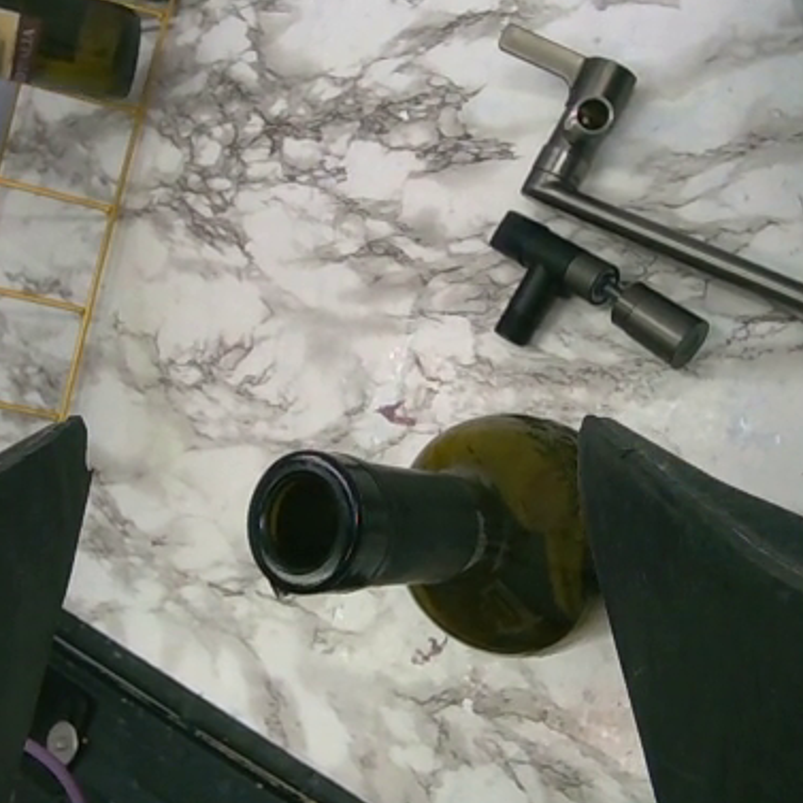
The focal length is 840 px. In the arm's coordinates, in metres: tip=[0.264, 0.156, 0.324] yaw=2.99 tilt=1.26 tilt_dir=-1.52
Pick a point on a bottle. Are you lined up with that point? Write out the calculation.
Bottle: pixel (476, 527)
Spot straight below the gripper: (536, 500)
Error right in the picture ~ -0.006 m
Error up in the picture ~ -0.009 m
Picture right, in the arm's axes = (cos(yaw), sin(yaw)) = (cos(2.99), sin(2.99)) = (-0.989, 0.151)
Picture up, in the arm's axes = (-sin(yaw), cos(yaw)) = (-0.151, -0.989)
Move = error right * picture right + error up * picture up = -0.006 * (-0.989, 0.151) + (-0.009) * (-0.151, -0.989) = (0.007, 0.008) m
Goal = tip + move = (0.264, 0.156) + (0.007, 0.008) = (0.271, 0.164) m
Distance to move = sqrt(0.007**2 + 0.008**2) = 0.011 m
Lined up (within 0.02 m)? 0.011 < 0.02, so yes
